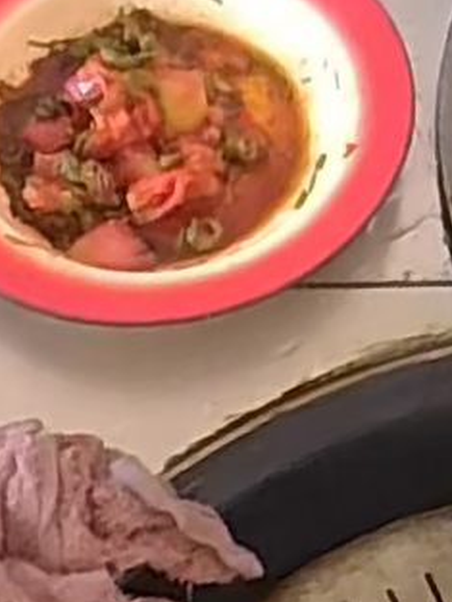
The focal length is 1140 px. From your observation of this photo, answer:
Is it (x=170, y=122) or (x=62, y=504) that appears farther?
(x=170, y=122)

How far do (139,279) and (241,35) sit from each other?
16.3 centimetres

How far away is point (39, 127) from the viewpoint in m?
0.538

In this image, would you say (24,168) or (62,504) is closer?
(62,504)

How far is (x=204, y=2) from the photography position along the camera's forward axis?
0.581 m

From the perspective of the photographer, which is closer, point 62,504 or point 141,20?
point 62,504

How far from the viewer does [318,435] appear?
1.579ft

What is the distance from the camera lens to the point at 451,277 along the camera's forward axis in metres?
0.508

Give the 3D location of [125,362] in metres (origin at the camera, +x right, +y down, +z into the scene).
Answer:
(-0.044, 0.027, 0.509)

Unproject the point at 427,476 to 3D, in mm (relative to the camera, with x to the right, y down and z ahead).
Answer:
(87, 75, 492)

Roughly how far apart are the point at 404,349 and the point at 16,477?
172 mm

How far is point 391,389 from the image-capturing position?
0.483 m

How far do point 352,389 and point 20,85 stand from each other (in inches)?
8.75

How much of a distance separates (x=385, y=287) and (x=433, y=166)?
6.5 centimetres

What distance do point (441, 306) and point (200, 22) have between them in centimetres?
20.0

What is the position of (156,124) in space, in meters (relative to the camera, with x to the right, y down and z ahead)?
(-0.032, -0.082, 0.528)

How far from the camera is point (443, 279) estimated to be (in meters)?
0.508

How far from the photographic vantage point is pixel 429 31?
58.0 centimetres

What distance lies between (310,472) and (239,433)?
0.035 m

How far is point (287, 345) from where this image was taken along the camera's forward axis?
0.494 metres

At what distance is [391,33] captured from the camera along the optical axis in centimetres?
52.0
